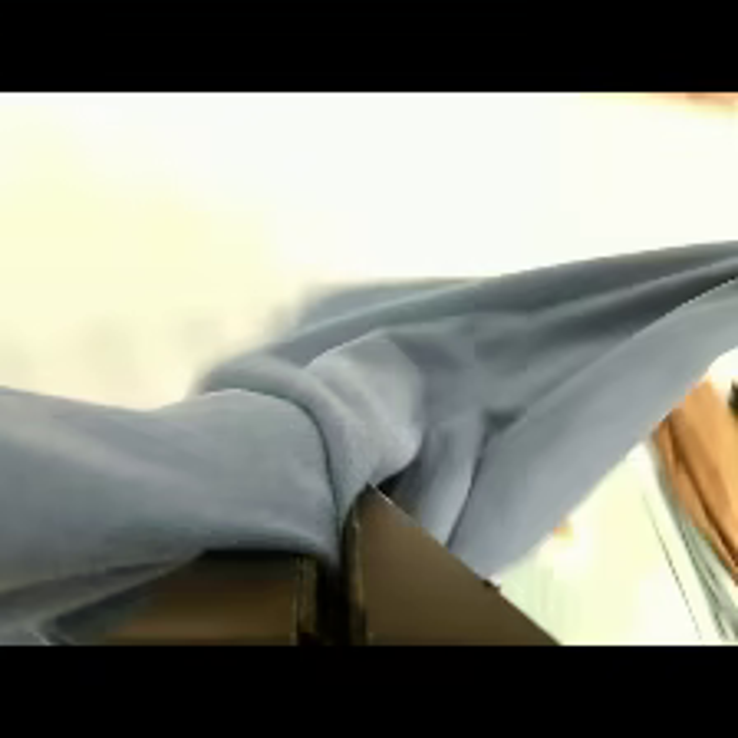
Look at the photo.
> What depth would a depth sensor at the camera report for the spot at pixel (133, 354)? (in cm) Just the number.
55.7
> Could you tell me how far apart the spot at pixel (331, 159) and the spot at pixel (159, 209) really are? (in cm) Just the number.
20.3
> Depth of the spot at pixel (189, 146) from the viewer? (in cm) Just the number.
65.0
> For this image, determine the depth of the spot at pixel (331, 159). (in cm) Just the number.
74.6
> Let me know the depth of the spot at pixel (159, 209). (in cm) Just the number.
61.0
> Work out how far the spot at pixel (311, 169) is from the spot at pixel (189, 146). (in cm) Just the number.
12.4
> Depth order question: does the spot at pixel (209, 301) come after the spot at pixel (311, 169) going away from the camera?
no
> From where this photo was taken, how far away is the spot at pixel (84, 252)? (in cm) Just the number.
55.5
